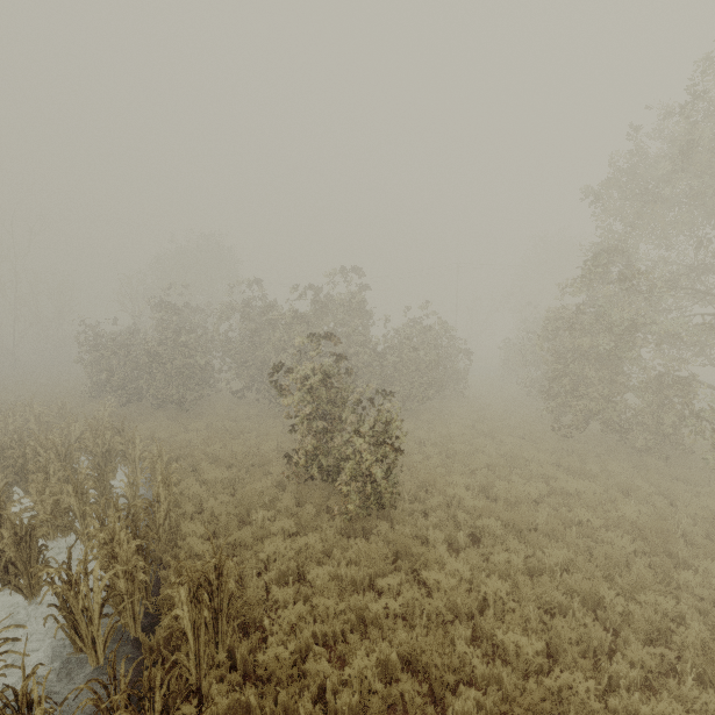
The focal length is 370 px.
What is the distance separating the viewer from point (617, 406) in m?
13.1

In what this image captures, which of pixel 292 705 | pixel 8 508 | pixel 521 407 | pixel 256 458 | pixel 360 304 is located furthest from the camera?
pixel 521 407

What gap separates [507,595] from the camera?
661cm

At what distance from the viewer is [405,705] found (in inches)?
194

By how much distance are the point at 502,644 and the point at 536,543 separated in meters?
2.70

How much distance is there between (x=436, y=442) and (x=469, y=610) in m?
8.14

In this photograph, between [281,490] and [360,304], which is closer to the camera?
[281,490]

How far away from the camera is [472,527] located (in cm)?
855

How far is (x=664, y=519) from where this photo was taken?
8982 mm

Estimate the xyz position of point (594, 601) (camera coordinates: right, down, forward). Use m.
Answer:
(4.15, 4.27, 6.53)

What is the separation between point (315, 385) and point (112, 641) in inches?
233

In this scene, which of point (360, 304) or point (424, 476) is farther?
point (360, 304)

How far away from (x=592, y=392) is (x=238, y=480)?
12.2 metres

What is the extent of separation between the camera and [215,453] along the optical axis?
1314cm

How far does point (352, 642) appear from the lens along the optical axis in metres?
5.39

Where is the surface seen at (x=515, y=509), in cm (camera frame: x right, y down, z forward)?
(404, 390, 953)

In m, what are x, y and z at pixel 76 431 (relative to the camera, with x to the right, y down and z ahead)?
(-10.07, 2.67, 13.40)

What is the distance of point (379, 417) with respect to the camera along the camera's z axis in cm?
753

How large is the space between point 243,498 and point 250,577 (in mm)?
2761

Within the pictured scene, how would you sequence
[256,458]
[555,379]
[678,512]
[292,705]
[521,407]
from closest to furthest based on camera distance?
[292,705] < [678,512] < [256,458] < [555,379] < [521,407]

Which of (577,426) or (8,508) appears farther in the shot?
(577,426)

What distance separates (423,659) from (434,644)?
41cm

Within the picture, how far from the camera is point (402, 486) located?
10572 millimetres
